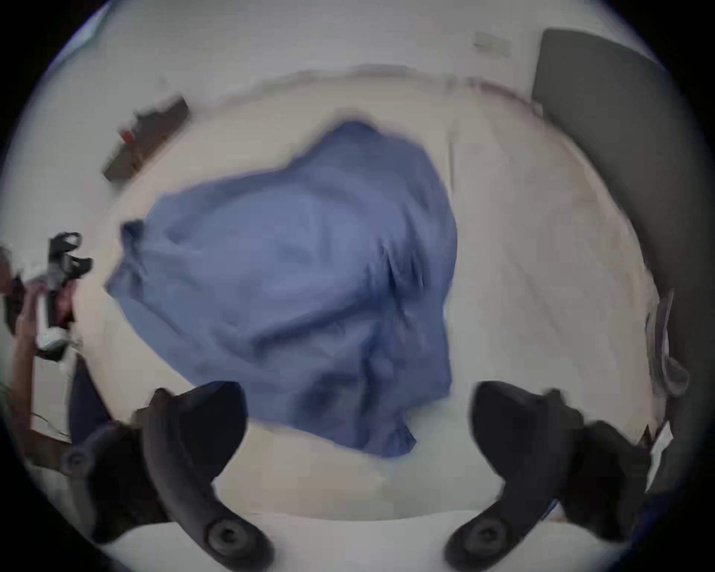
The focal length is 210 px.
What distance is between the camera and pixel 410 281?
0.654 ft

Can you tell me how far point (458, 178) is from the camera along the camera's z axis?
0.840 ft

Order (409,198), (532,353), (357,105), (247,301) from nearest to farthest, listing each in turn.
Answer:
1. (532,353)
2. (247,301)
3. (409,198)
4. (357,105)

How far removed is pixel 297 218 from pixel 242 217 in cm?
9.1

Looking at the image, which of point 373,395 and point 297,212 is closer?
point 373,395

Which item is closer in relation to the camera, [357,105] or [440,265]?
[440,265]

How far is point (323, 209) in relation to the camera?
9.73 inches

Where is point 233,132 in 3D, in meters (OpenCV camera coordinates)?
(-0.387, -0.481, 0.470)

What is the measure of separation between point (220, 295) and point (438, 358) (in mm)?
244

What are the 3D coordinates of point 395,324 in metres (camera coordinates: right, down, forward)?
(0.035, 0.034, 0.187)

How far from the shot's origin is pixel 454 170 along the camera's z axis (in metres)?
0.265

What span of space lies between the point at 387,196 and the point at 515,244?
0.551 feet

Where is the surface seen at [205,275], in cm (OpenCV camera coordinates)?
(-19.8, -1.5, 23.2)

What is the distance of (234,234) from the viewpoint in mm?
252

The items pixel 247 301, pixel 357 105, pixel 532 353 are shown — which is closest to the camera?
pixel 532 353

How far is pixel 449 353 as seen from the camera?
167 mm

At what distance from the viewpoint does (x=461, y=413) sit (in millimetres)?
152

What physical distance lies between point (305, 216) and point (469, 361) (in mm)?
237

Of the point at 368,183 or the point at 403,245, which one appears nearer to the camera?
the point at 403,245

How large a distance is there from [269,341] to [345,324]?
78 mm

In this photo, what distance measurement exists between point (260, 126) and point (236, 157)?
176mm

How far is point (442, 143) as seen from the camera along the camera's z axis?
304 mm

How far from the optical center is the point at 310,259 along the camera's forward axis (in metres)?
0.221
